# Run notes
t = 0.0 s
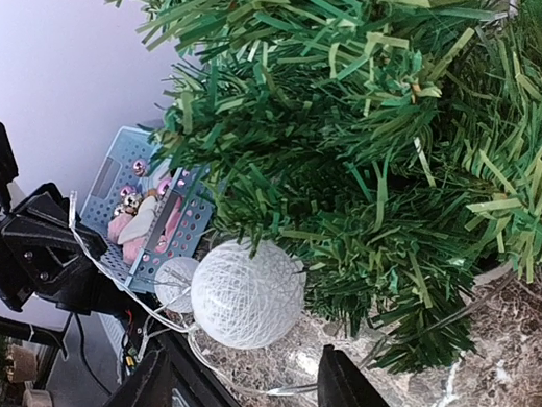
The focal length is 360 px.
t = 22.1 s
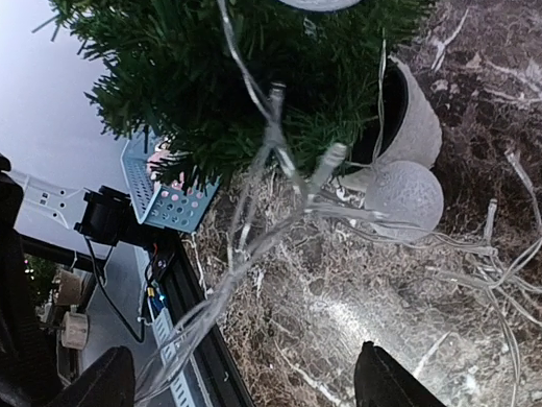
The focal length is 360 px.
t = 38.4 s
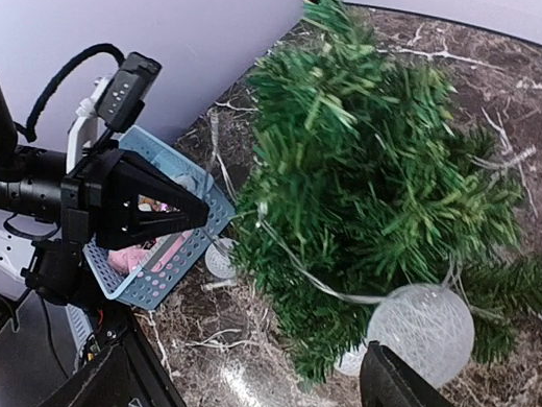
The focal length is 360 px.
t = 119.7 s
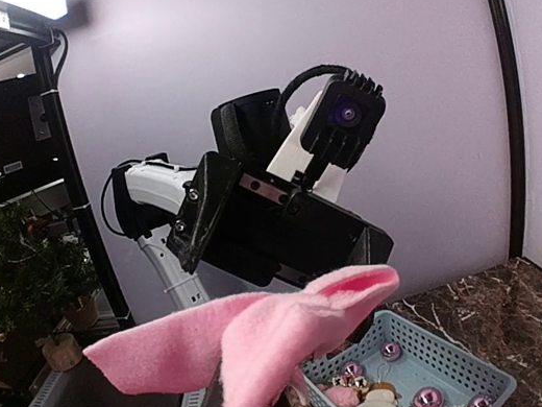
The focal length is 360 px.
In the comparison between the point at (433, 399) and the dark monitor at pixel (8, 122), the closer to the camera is the point at (433, 399).
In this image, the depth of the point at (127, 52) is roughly 619 mm.
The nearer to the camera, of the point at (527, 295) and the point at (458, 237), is the point at (527, 295).
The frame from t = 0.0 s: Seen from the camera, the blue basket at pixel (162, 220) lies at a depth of 414 mm.
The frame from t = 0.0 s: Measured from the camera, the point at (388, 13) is 61 mm away.
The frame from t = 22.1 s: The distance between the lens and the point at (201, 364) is 389 mm.
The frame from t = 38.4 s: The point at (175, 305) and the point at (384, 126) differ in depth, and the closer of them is the point at (384, 126).
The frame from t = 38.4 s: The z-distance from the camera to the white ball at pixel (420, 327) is 130 mm.
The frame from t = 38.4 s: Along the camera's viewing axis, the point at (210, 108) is 682 mm out.
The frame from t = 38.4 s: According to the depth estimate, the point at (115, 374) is 88 mm from the camera.
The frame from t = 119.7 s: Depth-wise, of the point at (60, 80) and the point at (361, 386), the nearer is the point at (361, 386).
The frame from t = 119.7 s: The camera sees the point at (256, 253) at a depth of 234 mm.
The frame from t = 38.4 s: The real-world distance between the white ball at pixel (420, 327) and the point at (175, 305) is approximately 399 mm.
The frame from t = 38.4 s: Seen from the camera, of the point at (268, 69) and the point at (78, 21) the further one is the point at (78, 21).
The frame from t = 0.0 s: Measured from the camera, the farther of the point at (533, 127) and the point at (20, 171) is the point at (20, 171).
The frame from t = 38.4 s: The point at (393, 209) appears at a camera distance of 145 mm.
